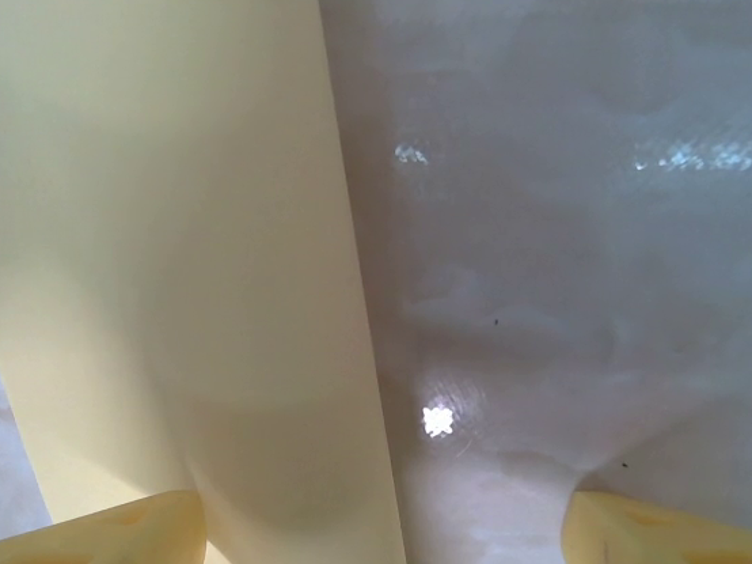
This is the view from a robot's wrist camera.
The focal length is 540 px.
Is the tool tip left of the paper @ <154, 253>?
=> no
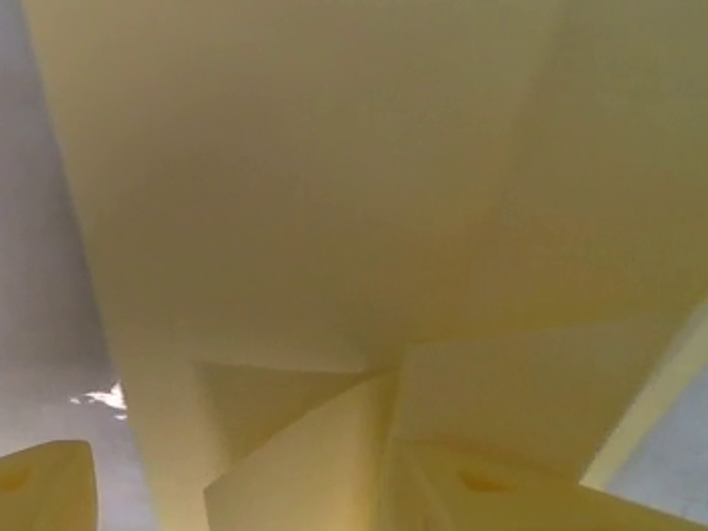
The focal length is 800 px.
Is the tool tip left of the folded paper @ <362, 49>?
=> yes
